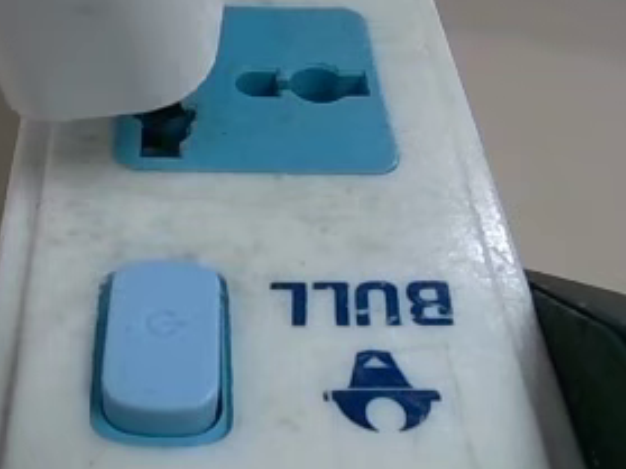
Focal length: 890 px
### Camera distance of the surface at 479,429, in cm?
Around 8.3 cm.

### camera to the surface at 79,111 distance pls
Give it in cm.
9.2 cm, roughly.

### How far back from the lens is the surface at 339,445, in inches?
Its depth is about 3.1 in.

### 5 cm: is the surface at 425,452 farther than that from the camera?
yes

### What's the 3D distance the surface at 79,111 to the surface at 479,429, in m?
Best guess: 0.051 m.

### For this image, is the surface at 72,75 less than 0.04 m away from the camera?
no

